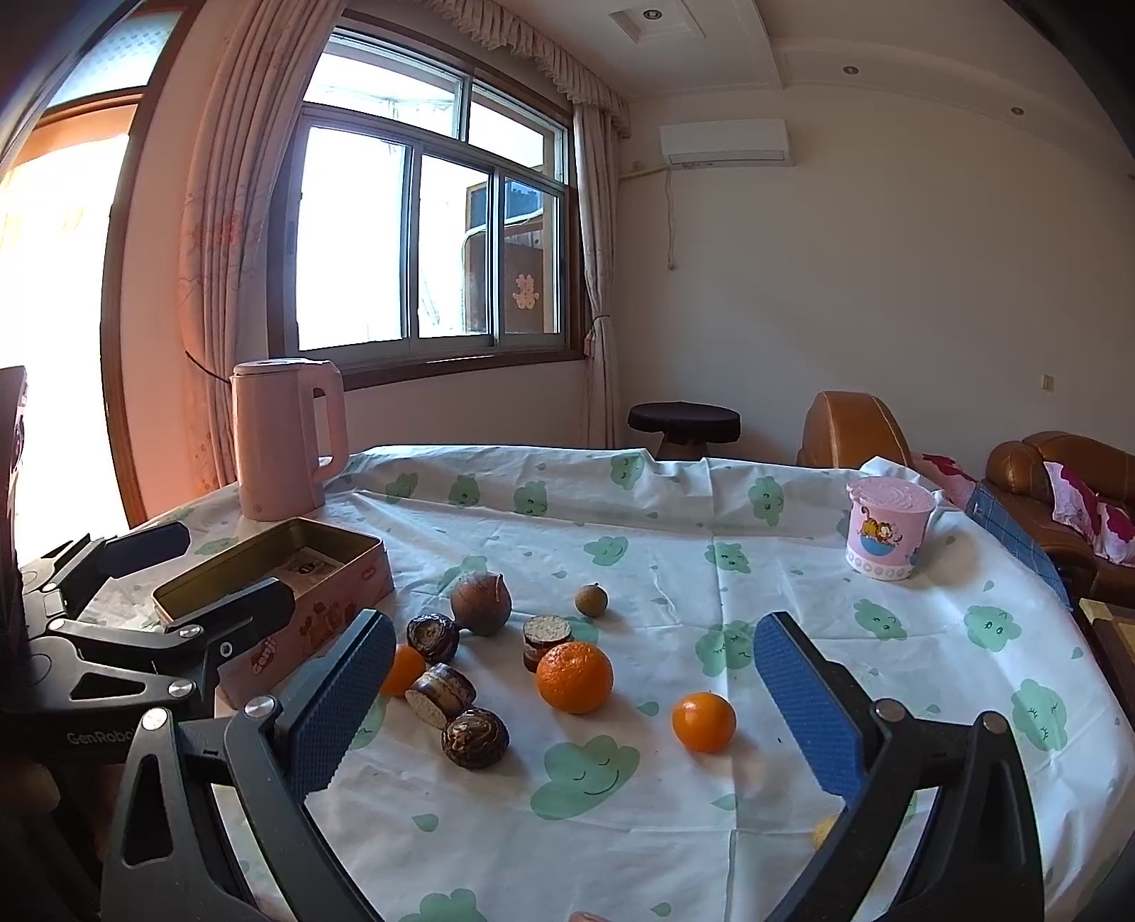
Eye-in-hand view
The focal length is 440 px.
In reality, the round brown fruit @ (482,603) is 1.7 inches wide.
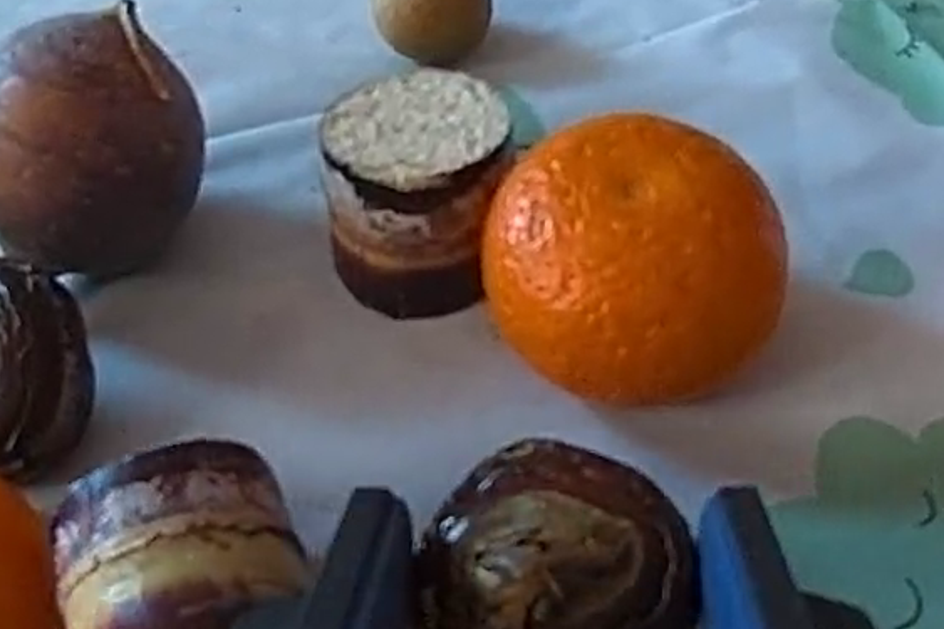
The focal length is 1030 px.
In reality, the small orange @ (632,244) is 1.8 inches wide.
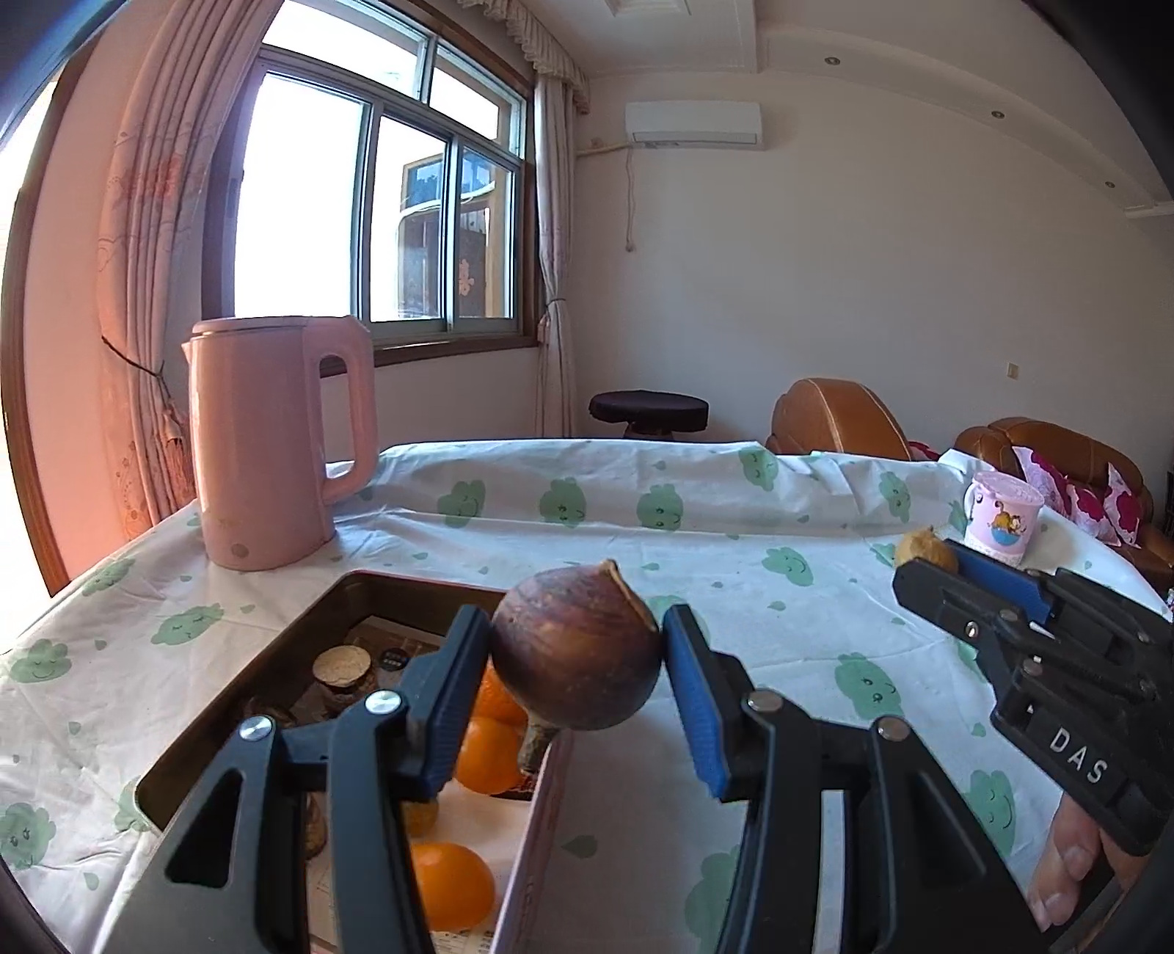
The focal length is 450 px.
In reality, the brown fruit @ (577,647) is 1.7 inches wide.
